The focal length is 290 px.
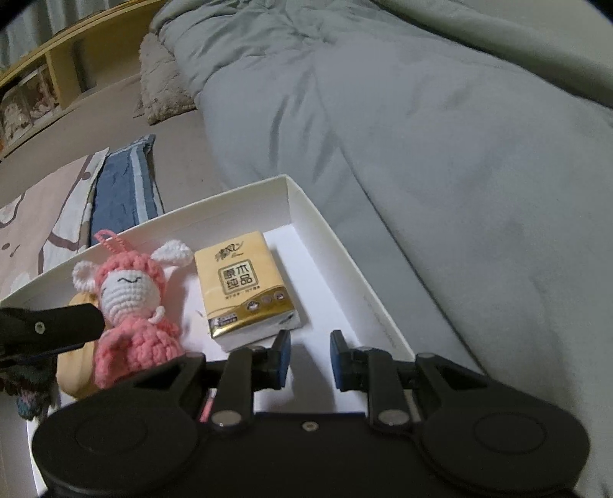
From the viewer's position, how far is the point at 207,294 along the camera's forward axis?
0.174 meters

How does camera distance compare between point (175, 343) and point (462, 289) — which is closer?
point (462, 289)

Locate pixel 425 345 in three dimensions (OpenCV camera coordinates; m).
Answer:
(0.056, 0.040, 0.132)

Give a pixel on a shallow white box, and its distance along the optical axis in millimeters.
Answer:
(326, 245), 185 millimeters

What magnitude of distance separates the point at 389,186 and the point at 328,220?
5.5 centimetres

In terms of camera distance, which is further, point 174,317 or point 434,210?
point 174,317

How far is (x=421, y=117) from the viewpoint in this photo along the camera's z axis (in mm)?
143

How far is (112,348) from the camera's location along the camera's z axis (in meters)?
0.130

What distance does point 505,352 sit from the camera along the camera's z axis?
96 mm

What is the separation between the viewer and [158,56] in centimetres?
45.1

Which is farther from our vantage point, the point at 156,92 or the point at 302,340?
the point at 156,92

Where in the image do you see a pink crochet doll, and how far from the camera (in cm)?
(130, 303), 15.4 cm

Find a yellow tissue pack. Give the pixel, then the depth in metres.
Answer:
(245, 287), 0.175 metres

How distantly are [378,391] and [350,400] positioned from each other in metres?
0.101

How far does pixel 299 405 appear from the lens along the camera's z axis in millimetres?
156

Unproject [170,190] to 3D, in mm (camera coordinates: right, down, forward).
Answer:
(-181, -96, 320)

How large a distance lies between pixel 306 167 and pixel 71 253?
263 mm

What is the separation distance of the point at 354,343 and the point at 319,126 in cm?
16.4

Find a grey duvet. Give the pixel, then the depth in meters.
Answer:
[422,134], 0.141 meters

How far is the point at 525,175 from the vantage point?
3.98 inches

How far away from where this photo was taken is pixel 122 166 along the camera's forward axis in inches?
12.85
